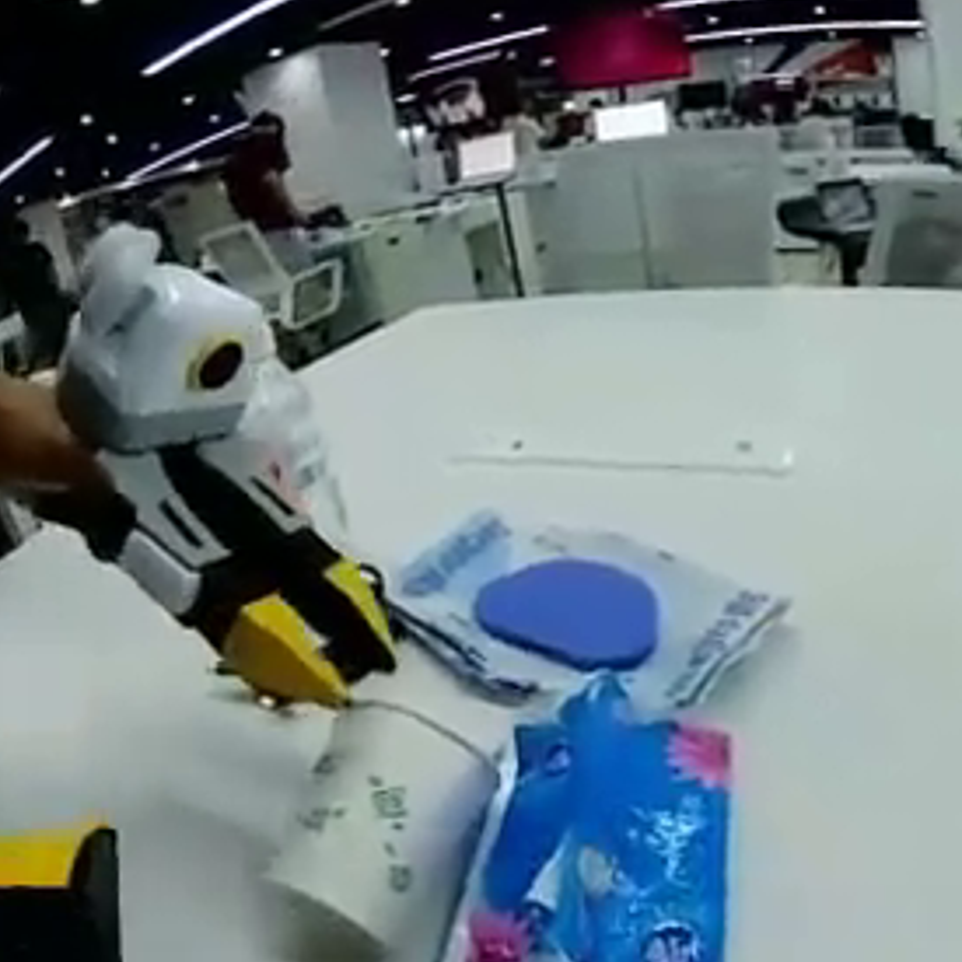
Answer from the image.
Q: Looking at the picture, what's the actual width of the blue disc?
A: 10.1 cm
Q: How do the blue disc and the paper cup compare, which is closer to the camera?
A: the paper cup
